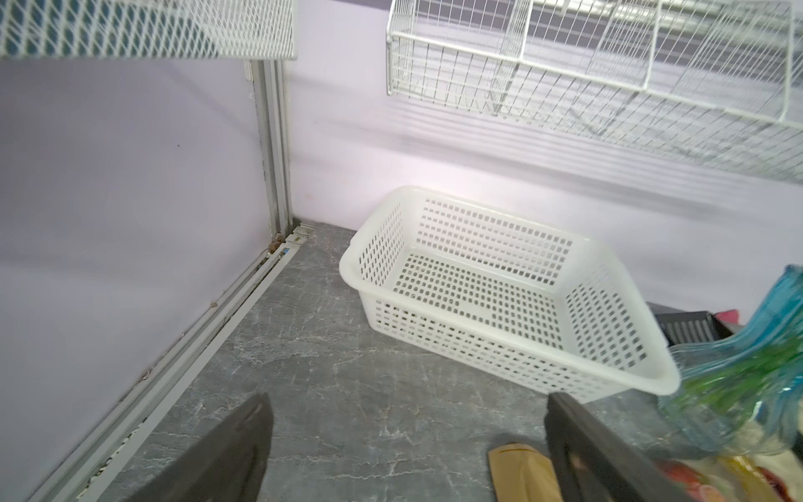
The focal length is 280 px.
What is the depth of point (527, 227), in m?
0.480
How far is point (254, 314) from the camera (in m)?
0.371
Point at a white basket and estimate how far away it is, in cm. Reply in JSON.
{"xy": [492, 288], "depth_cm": 49.0}
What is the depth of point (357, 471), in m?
0.256
